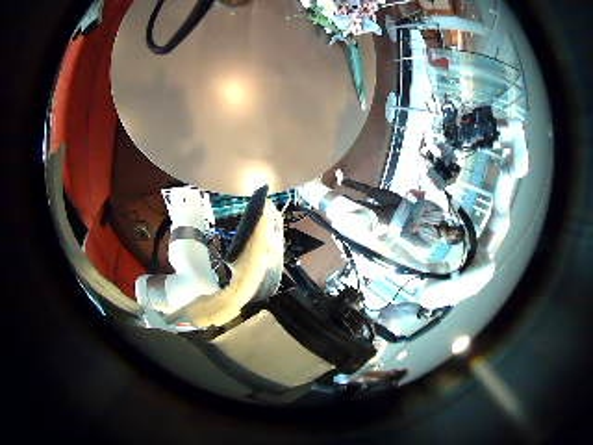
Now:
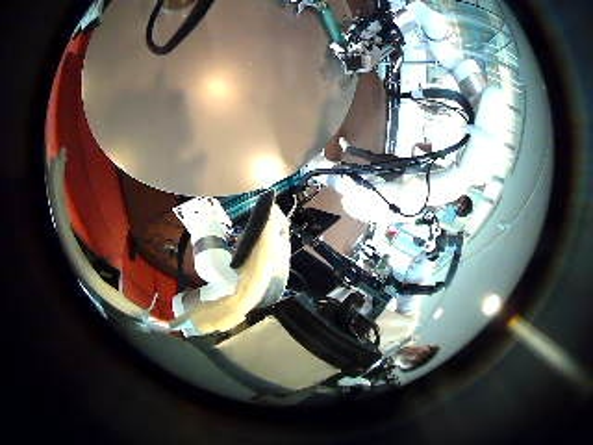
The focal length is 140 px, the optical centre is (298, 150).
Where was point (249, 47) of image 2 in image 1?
[280, 62]
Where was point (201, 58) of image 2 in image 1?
[236, 58]
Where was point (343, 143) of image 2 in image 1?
[340, 175]
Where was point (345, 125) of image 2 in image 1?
[347, 157]
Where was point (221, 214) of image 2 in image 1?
[208, 209]
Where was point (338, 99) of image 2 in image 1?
[346, 130]
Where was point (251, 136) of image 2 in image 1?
[260, 142]
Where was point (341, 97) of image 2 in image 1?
[349, 129]
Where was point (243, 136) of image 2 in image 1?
[253, 140]
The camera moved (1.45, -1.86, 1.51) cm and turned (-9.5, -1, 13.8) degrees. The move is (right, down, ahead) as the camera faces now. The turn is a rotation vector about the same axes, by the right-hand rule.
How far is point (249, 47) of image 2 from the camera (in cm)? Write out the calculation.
In image 1: (280, 62)
Lens distortion: too large to triangulate
Estimated depth ≈ 26.3 cm
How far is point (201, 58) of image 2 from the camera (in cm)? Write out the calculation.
In image 1: (236, 58)
Lens distortion: too large to triangulate
Estimated depth ≈ 21.2 cm
